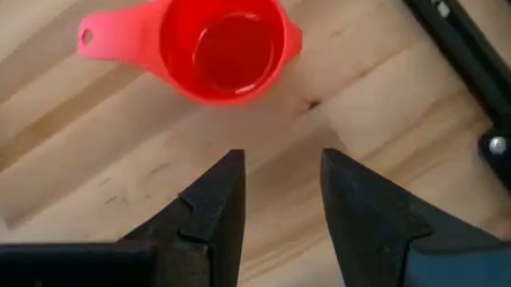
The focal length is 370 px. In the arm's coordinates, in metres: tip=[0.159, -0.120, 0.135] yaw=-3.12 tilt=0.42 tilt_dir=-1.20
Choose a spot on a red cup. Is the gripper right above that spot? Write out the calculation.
Red cup: at (219, 39)
Spot straight below the gripper: (301, 134)
Gap right in the picture ≈ -0.059 m
Gap up in the picture ≈ 0.068 m
Picture right, in the arm's axes = (cos(yaw), sin(yaw)) = (cos(-3.12), sin(-3.12)) = (-1.000, -0.022)
Picture up, in the arm's axes = (-sin(yaw), cos(yaw)) = (0.022, -1.000)
Move = gap right * picture right + gap up * picture up = -0.059 * (-1.000, -0.022) + 0.068 * (0.022, -1.000) = (0.060, -0.067) m
New position = tip + move = (0.159, -0.120) + (0.060, -0.067) = (0.219, -0.187) m
Length of the move = sqrt(0.060^2 + (-0.067)^2) = 0.090 m
Lined up (within 0.02 m)? 0.090 >= 0.02, so no
